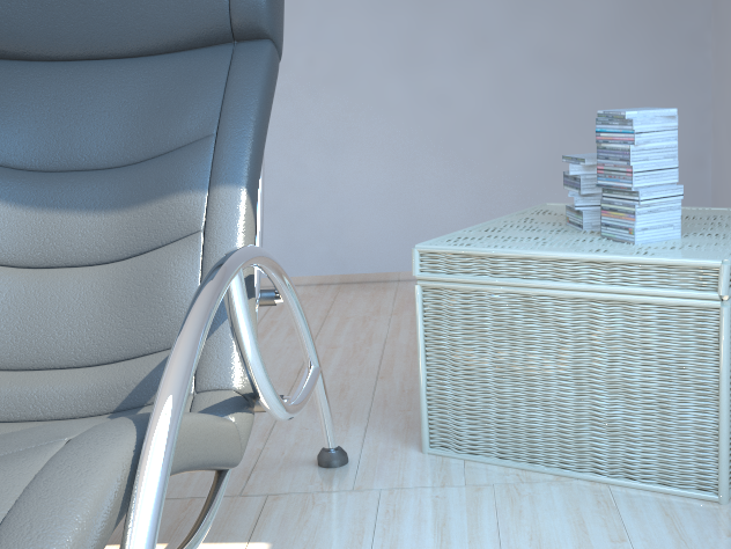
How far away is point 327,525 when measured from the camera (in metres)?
2.13

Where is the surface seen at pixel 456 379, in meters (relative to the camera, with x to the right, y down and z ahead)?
(0.21, 0.25, 2.40)

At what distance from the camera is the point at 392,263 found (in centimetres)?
453

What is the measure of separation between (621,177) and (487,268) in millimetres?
359

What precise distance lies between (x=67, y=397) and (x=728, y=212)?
172 cm

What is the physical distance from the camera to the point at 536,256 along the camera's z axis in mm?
2205

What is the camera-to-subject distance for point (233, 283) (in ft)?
4.71

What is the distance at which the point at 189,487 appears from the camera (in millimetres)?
2386

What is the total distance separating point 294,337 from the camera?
3.67 m

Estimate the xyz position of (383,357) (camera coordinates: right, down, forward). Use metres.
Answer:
(0.06, 0.27, 3.34)

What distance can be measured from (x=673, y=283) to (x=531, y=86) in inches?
95.6

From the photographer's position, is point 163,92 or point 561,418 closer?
point 163,92

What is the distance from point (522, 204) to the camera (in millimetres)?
4437

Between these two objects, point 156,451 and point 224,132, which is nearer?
point 156,451

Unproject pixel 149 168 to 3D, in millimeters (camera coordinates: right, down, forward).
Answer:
(-389, -192, 1898)

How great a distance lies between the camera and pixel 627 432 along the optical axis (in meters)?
2.17

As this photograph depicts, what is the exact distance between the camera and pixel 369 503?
222cm

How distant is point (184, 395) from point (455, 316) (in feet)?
4.27

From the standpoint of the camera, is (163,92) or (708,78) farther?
(708,78)

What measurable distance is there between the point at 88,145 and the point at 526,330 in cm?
99

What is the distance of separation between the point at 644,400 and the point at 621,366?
0.09m

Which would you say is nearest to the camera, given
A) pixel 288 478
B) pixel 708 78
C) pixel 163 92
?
pixel 163 92

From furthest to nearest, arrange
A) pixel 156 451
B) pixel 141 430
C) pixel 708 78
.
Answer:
pixel 708 78, pixel 141 430, pixel 156 451
